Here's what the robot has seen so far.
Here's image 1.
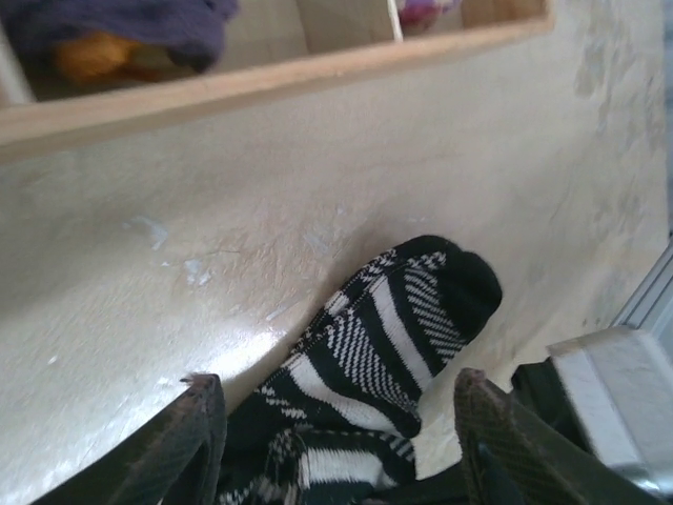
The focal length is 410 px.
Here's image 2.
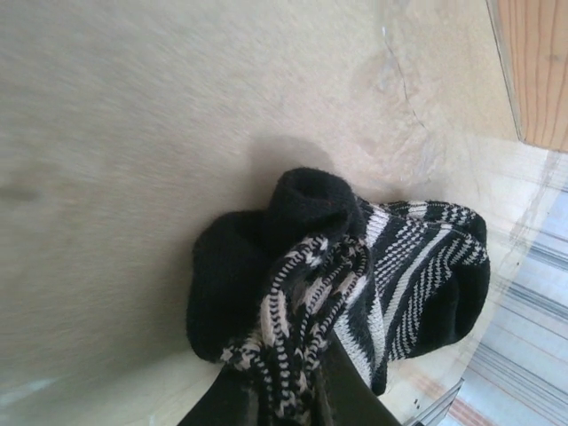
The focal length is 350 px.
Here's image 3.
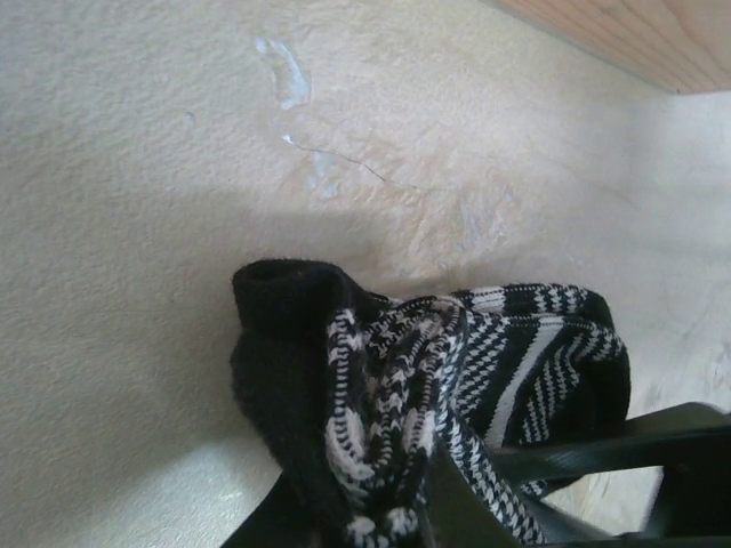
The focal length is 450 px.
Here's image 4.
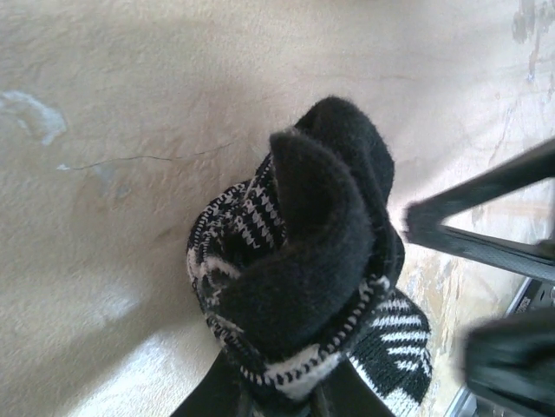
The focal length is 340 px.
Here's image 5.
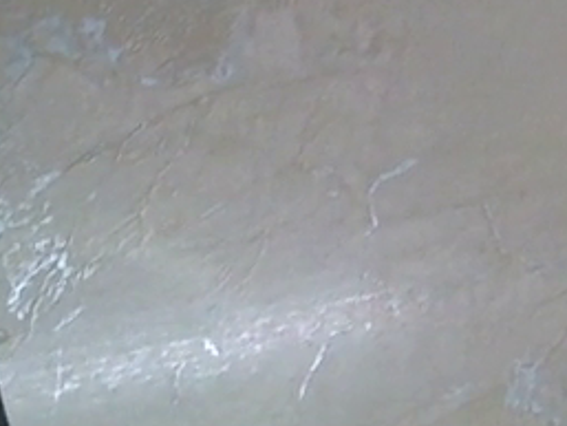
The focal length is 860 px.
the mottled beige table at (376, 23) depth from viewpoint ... 10.5in.
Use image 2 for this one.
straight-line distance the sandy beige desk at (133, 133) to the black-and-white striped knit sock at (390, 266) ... 4.0in.
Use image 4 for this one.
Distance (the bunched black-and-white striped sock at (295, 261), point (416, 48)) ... 6.7in.
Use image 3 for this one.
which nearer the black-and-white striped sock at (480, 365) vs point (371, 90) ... Point (371, 90).
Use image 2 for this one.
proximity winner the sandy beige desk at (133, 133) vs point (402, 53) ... The sandy beige desk at (133, 133).
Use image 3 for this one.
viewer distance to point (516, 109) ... 5.5in.
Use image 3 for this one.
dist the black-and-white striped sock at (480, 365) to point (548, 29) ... 4.2in.
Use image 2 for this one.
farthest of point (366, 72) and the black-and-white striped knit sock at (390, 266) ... The black-and-white striped knit sock at (390, 266).
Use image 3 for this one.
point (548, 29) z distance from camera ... 5.4in.
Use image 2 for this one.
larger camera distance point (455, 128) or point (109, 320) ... Point (455, 128).
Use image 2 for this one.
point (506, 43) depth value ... 5.8in.
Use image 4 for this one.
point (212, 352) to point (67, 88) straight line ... 3.6in.
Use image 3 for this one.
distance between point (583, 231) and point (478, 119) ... 3.0in.
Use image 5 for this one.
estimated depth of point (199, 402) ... 10.6in.
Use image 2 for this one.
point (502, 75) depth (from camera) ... 6.7in.
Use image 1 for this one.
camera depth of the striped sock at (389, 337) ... 7.9in.
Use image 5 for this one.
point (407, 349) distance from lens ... 11.7in.
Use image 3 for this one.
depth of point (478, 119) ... 5.1in.
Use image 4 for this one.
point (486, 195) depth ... 5.2in.
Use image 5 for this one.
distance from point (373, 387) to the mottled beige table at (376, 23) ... 4.7in.
